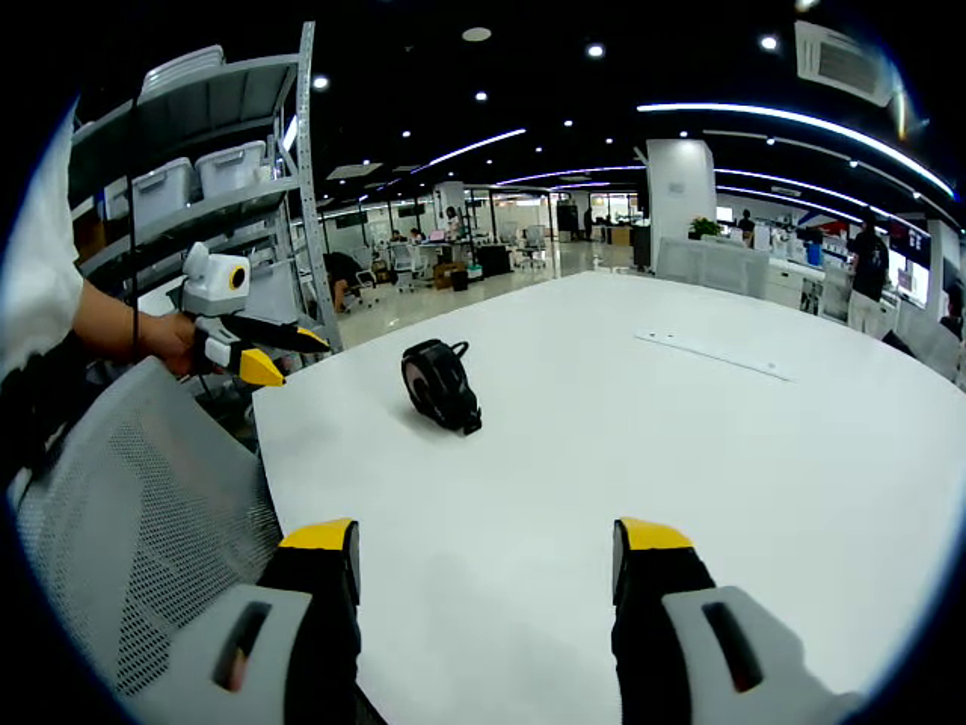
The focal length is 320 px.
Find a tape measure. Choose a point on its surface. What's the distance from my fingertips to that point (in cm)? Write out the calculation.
Where the fingertips would meet: pixel (497, 519), depth ~ 12.5 cm
Tape measure: pixel (433, 376), depth ~ 31.8 cm
Ahead = object depth - fingertip depth = 31.8 - 12.5 = 19.3 cm
Right of the fingertips ~ -5.8 cm
Down from the fingertips ~ -5.8 cm
Total distance = sqrt(ahead**2 + right**2 + down**2) = sqrt(19.3**2 + (-5.8)**2 + (-5.8)**2) = 21.0 cm
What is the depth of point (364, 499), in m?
0.252
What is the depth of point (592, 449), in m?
0.282
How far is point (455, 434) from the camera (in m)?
0.330
